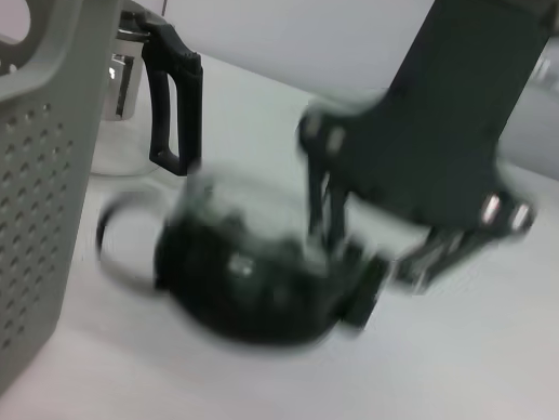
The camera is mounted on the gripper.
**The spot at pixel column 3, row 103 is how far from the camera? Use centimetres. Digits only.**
20.6

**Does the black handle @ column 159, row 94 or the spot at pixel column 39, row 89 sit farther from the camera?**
black handle @ column 159, row 94

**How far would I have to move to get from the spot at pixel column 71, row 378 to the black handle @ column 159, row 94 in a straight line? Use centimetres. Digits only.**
23.6

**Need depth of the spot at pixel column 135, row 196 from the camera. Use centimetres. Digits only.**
49.4

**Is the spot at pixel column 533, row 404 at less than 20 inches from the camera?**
yes

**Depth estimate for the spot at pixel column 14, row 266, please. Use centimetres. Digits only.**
25.2

